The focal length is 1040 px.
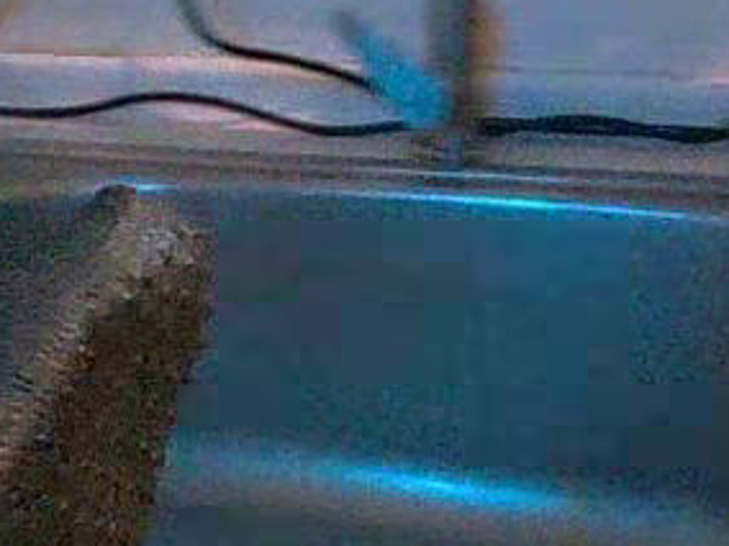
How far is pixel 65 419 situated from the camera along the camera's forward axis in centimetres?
7.2

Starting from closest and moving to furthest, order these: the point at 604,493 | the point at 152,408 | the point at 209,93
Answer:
the point at 152,408
the point at 604,493
the point at 209,93

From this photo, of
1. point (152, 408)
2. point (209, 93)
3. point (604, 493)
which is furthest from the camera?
point (209, 93)

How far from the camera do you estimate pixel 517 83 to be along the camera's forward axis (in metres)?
0.54

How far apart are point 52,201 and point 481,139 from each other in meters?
0.21

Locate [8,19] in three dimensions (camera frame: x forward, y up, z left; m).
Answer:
(0.598, 0.145, 0.201)

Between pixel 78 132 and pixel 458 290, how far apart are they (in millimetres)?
235

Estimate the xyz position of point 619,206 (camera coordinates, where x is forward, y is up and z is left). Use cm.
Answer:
(45.7, 3.0, -11.5)

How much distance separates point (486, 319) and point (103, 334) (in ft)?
1.37

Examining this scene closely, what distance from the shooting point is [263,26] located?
551 millimetres

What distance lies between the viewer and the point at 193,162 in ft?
1.75

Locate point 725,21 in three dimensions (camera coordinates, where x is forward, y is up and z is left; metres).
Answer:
(0.498, 0.126, -0.182)

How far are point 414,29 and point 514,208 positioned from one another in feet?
0.40

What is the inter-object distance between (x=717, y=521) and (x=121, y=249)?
43.4 cm

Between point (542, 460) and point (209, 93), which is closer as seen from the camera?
point (542, 460)

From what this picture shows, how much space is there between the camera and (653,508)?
0.48 metres

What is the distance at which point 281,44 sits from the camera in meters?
0.55

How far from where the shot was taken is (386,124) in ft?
1.79

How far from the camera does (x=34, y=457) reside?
68mm

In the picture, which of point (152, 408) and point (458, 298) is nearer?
point (152, 408)

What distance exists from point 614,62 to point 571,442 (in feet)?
0.64

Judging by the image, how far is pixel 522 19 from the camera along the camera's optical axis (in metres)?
0.53
